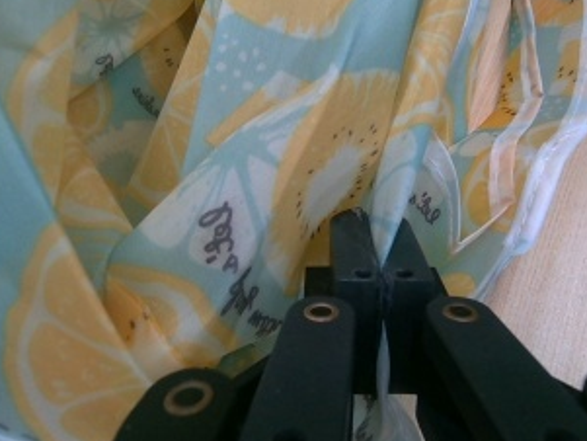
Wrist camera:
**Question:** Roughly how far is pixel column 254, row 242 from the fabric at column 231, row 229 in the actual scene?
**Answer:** 0.6 cm.

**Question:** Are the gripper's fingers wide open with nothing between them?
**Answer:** No, they're pinching the cloth

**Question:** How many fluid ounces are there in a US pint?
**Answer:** There are 16 US fluid ounces in a US pint.

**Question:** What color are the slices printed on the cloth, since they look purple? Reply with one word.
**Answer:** Yellow

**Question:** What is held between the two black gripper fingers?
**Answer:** A fold of the patterned fabric

